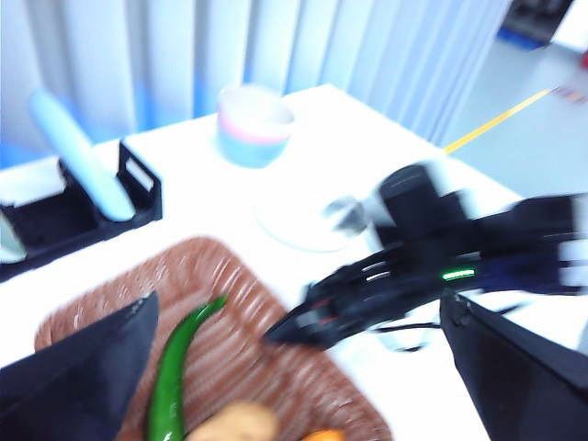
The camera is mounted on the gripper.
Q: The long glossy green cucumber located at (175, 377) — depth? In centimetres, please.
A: 8.1 cm
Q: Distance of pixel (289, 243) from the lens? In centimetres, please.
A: 66.6 cm
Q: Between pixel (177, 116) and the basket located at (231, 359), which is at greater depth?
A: Pixel (177, 116)
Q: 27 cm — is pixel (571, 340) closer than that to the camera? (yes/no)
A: No
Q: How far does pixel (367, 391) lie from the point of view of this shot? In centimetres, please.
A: 9.0 cm
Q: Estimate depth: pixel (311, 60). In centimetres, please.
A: 106.6 cm
